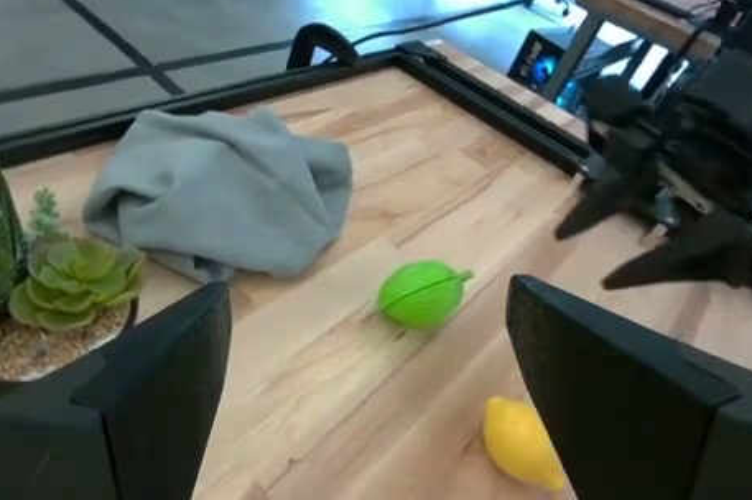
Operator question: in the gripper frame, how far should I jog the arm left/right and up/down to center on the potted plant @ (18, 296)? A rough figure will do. 161 mm left / 77 mm down
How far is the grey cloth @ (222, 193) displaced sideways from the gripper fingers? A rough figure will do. 83 mm left
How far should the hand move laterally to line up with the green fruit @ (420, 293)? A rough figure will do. 65 mm right
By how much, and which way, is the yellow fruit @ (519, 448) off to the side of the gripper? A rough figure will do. 113 mm right
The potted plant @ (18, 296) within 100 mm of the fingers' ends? no
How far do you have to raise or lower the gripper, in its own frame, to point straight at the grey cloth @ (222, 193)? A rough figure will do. 70 mm down
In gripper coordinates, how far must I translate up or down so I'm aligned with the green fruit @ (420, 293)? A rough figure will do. 140 mm down
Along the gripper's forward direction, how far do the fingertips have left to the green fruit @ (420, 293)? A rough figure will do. 258 mm
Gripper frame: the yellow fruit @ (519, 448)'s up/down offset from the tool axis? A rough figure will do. 195 mm down
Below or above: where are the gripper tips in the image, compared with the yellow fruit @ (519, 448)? above
